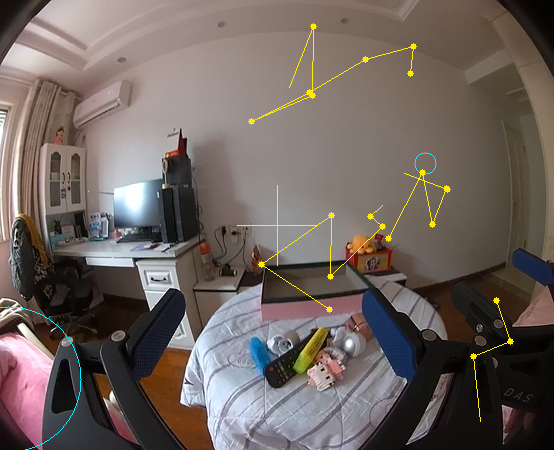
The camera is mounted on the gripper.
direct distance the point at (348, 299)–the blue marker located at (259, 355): 25 centimeters
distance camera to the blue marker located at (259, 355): 33 centimeters
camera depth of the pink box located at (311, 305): 46 centimeters
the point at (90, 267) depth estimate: 164 centimeters
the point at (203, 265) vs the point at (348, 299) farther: the point at (203, 265)
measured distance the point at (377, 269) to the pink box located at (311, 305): 118 centimeters
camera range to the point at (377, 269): 141 centimeters
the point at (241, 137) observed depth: 153 centimeters
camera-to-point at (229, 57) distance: 144 centimeters
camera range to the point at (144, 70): 145 centimeters
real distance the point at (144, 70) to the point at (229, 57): 93 centimeters
